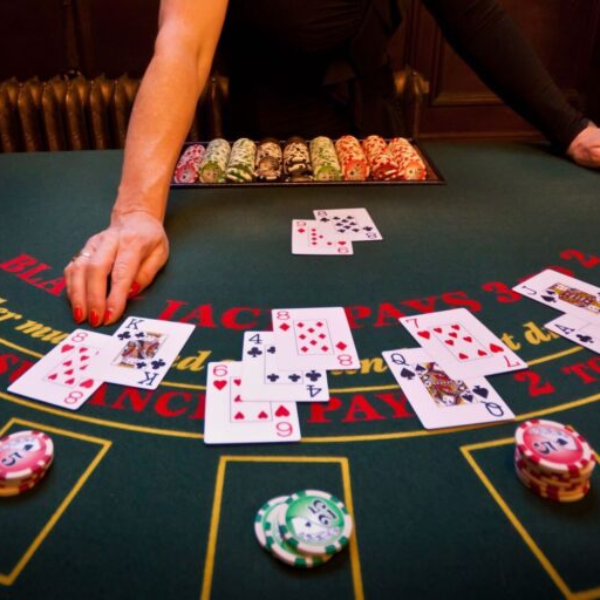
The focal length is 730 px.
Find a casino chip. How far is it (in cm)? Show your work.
Location: (304, 529)
Endpoints: (254, 530), (353, 526)
Size in pixels = √((353 - 254)² + (530 - 526)²) = 99 px
Actual size ≈ 4.5 cm
Distance = focal length × actual size / size in pixels = 730 × 4.5 / 99 = 33.2 cm
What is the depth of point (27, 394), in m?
0.423
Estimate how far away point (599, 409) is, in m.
0.404
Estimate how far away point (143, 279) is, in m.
0.531
